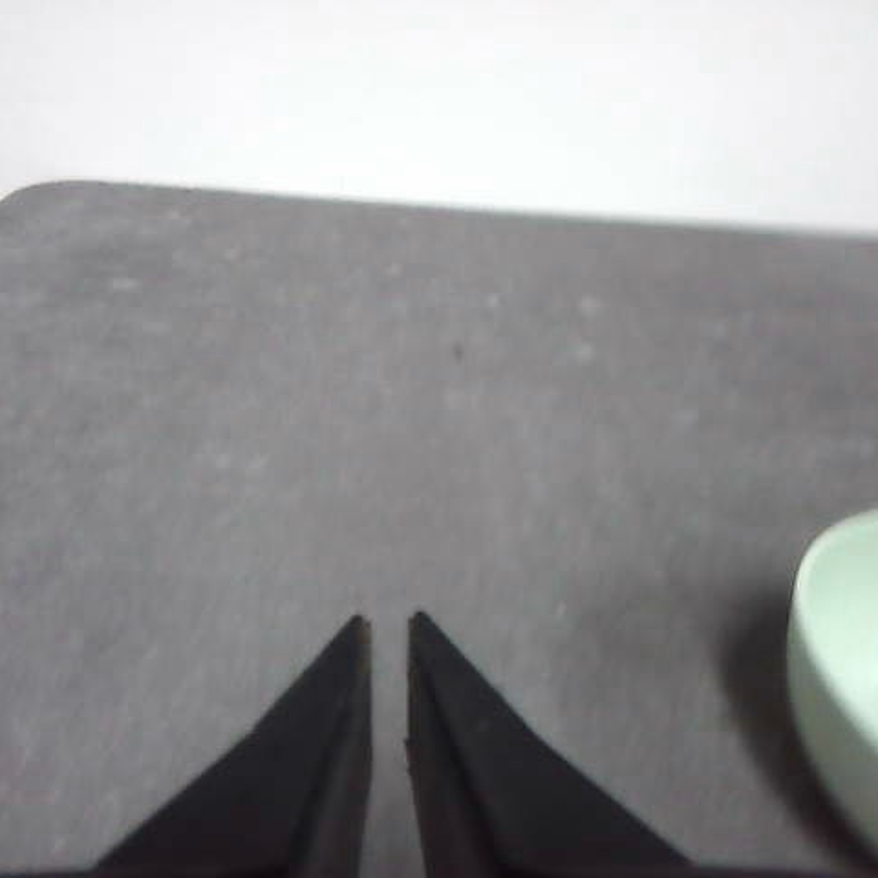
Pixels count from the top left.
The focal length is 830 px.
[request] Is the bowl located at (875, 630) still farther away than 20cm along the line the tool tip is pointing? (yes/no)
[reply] No
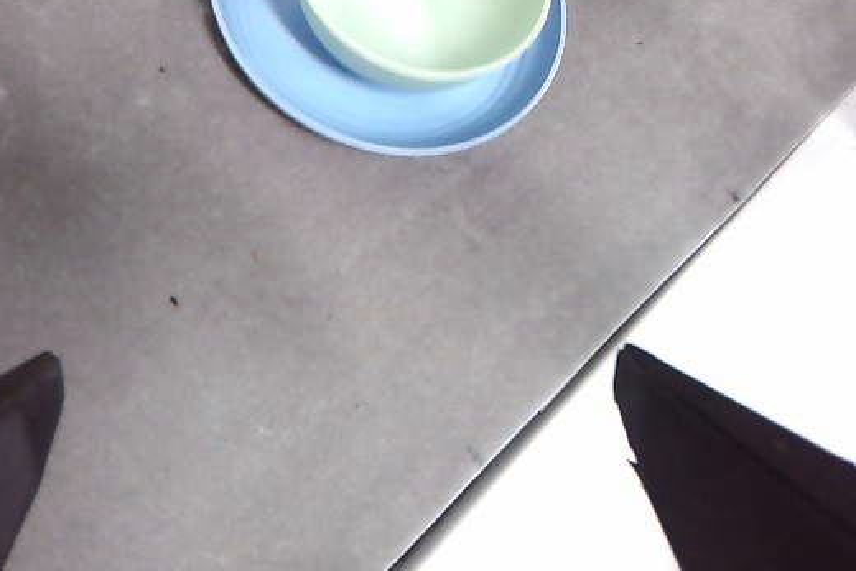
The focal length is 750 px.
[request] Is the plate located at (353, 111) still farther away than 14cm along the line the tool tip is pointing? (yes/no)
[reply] Yes
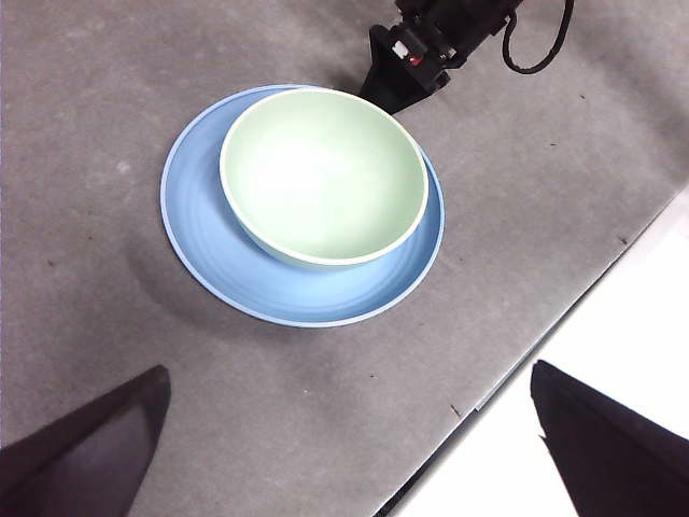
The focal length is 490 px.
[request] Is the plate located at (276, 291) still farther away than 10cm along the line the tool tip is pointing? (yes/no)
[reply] Yes
